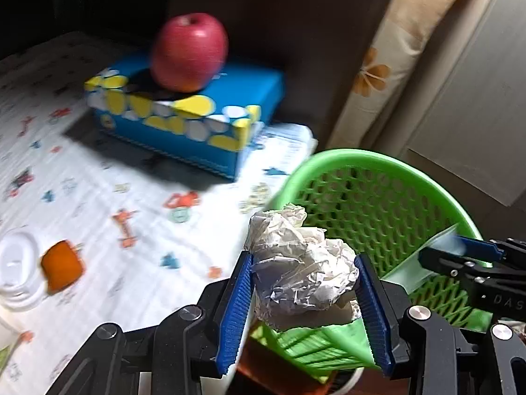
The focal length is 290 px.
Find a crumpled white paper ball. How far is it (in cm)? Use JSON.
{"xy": [303, 267], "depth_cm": 11.6}
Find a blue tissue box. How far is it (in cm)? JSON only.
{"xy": [190, 112], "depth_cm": 26.5}
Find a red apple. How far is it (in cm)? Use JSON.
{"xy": [189, 52], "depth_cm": 24.4}
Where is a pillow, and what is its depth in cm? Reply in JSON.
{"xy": [420, 23], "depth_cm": 52.7}
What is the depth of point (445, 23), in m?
0.550
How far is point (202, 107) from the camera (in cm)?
27.4
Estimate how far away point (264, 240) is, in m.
0.123
